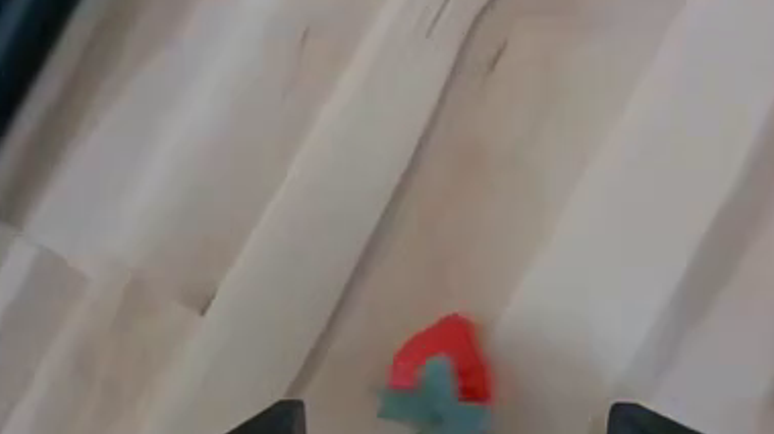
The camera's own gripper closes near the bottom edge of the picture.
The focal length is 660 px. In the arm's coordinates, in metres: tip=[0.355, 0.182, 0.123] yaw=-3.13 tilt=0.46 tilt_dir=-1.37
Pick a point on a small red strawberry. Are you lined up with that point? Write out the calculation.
Small red strawberry: pixel (449, 339)
Spot straight below the gripper: (463, 405)
Error right in the picture: about -0.005 m
Error up in the picture: about 0.023 m
Picture right, in the arm's axes = (cos(yaw), sin(yaw)) = (cos(-3.13), sin(-3.13)) = (-1.000, -0.012)
Picture up, in the arm's axes = (-sin(yaw), cos(yaw)) = (0.012, -1.000)
Move = error right * picture right + error up * picture up = -0.005 * (-1.000, -0.012) + 0.023 * (0.012, -1.000) = (0.005, -0.023) m
New position = tip + move = (0.355, 0.182) + (0.005, -0.023) = (0.360, 0.159) m
Length of the move = sqrt(0.005^2 + (-0.023)^2) = 0.024 m
Lined up (within 0.02 m)? 0.024 >= 0.02, so no
